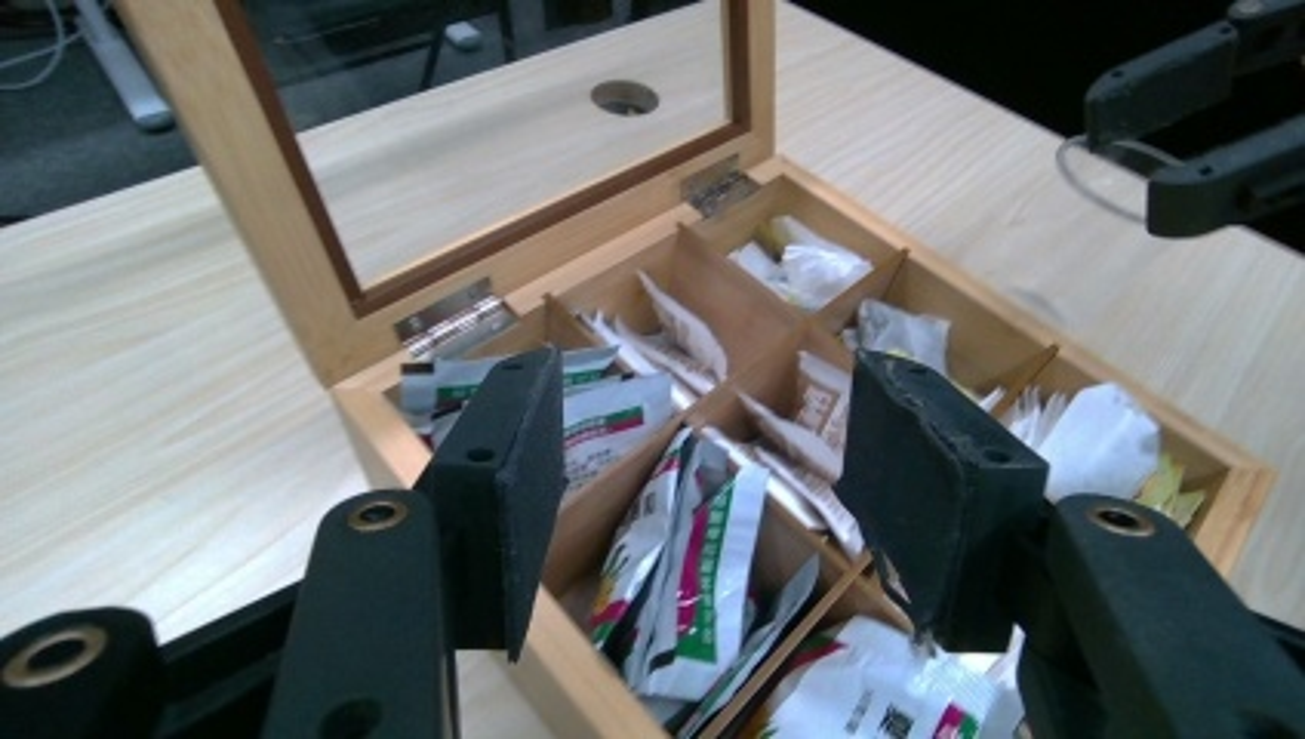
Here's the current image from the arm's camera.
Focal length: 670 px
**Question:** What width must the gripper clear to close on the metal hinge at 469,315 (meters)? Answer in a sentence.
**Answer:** The metal hinge at 469,315 measures 0.018 meters across.

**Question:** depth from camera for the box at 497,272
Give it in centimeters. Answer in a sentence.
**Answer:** From the viewpoint of this photo, the box at 497,272 is 24.0 centimeters away.

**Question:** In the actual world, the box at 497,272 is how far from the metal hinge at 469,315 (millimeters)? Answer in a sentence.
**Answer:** The distance of the box at 497,272 from the metal hinge at 469,315 is about 19 millimeters.

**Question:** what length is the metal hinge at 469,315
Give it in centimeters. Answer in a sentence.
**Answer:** The length of the metal hinge at 469,315 is about 3.4 centimeters.

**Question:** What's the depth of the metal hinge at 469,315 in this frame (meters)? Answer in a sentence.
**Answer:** In this image, the depth of the metal hinge at 469,315 is roughly 0.236 meters.

